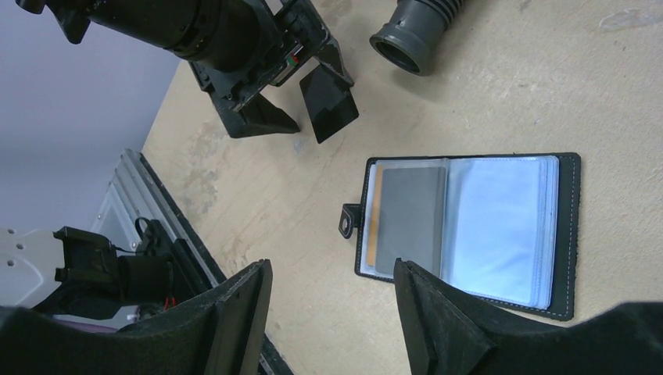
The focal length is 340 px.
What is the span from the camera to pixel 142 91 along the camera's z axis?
23.00 inches

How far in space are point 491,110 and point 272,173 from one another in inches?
9.14

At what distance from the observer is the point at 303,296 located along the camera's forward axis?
1.079 feet

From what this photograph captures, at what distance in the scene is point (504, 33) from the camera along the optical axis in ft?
0.832

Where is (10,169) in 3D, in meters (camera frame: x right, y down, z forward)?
(-0.516, -0.037, 0.529)

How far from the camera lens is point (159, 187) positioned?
0.534 meters

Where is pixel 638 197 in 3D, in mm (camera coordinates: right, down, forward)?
(174, 3, 194)

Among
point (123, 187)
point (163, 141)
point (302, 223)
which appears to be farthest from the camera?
point (123, 187)

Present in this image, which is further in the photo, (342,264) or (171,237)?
(171,237)

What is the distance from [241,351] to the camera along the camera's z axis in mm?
98

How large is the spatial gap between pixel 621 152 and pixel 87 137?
0.705m

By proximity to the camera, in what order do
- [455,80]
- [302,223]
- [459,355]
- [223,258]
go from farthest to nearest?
[223,258] → [302,223] → [455,80] → [459,355]

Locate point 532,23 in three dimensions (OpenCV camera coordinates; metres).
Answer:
(0.141, -0.122, 0.243)

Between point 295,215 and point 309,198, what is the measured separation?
2.5 centimetres

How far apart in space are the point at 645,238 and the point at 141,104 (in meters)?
0.684

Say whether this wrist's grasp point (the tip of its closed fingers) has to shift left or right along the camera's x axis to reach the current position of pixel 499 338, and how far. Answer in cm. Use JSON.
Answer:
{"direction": "right", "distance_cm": 2.8}

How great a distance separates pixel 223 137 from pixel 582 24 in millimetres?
391

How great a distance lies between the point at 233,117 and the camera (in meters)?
0.298

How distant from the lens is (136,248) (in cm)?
52.4

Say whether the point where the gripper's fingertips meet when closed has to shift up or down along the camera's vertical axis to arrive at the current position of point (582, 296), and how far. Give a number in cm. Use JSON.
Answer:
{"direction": "down", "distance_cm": 3.7}

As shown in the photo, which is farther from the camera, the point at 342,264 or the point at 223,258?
the point at 223,258

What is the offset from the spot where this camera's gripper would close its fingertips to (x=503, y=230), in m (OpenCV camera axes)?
(0.112, 0.000, 0.076)

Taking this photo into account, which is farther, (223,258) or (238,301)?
(223,258)

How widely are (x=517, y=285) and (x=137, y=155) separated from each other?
634mm

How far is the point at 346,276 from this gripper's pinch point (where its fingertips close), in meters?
0.163

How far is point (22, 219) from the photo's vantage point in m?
0.579

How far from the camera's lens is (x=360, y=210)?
300mm
